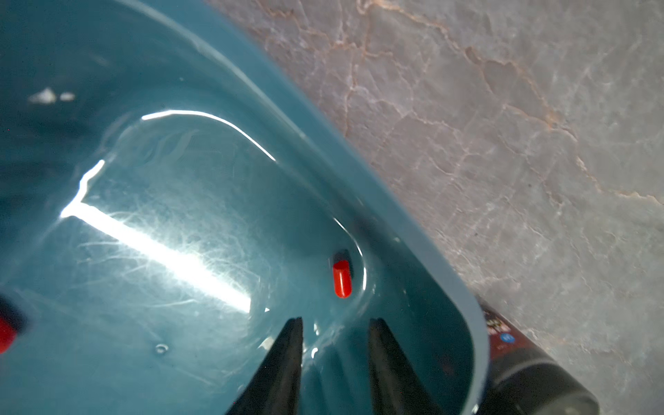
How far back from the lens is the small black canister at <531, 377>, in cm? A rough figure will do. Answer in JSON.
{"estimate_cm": 11}
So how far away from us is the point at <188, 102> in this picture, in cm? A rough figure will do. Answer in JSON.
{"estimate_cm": 9}
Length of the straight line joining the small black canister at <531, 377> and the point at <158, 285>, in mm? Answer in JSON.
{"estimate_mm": 183}
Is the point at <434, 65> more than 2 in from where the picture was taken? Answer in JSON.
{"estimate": true}
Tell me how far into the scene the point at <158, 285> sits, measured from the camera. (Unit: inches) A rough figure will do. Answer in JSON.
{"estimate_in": 4}
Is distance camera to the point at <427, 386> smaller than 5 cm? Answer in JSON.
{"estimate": false}
